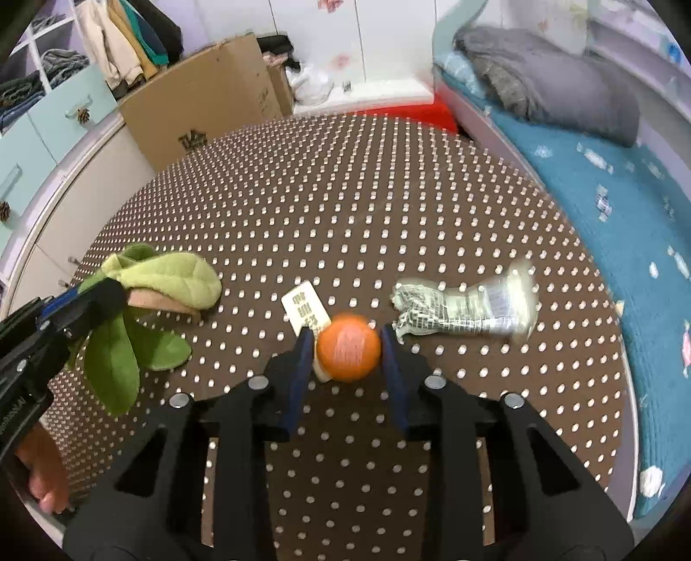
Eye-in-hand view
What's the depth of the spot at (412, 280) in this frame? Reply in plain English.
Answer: Along the camera's viewing axis, the spot at (412, 280) is 14.6 centimetres out.
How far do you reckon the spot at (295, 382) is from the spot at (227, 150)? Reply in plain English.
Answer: Measured point to point, the spot at (295, 382) and the spot at (227, 150) are 29.6 centimetres apart.
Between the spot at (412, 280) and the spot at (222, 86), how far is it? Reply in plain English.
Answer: The vector from the spot at (222, 86) to the spot at (412, 280) has a length of 76.3 centimetres.
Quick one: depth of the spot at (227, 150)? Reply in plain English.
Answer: The distance between the lens and the spot at (227, 150) is 28.0 centimetres.
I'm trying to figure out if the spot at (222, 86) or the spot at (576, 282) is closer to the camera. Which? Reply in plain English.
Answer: Measured from the camera, the closer of the spot at (222, 86) and the spot at (576, 282) is the spot at (576, 282).
